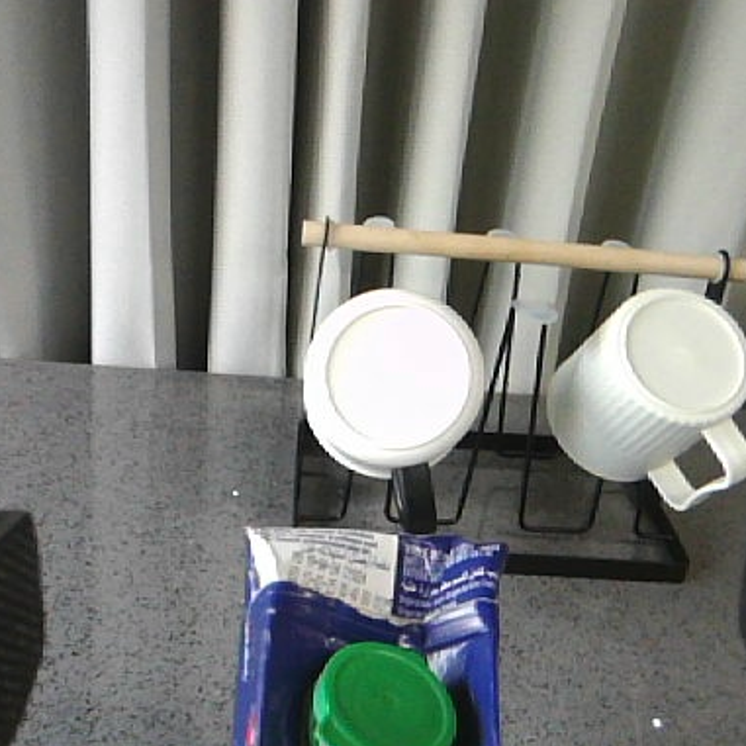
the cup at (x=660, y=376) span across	10.0 cm
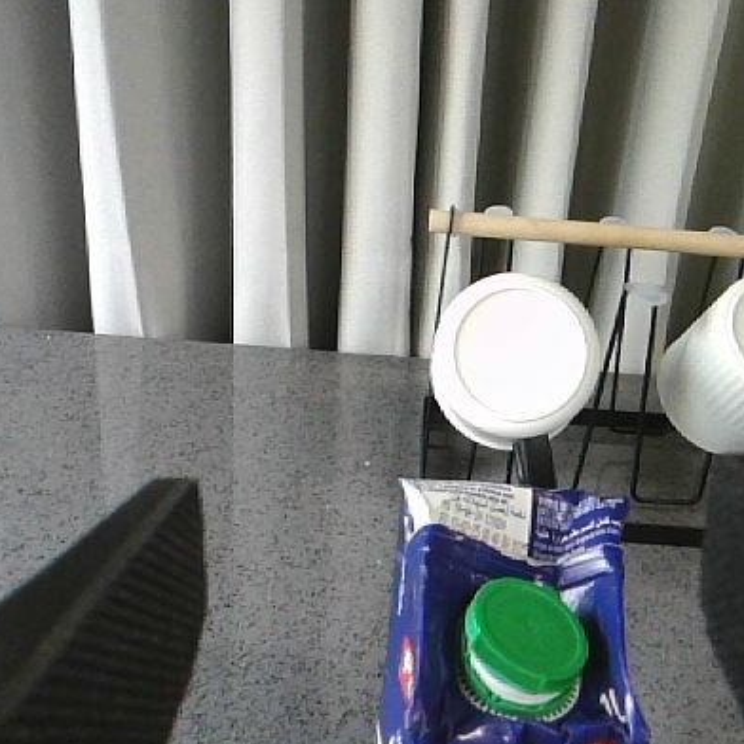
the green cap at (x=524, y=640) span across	2.9 cm
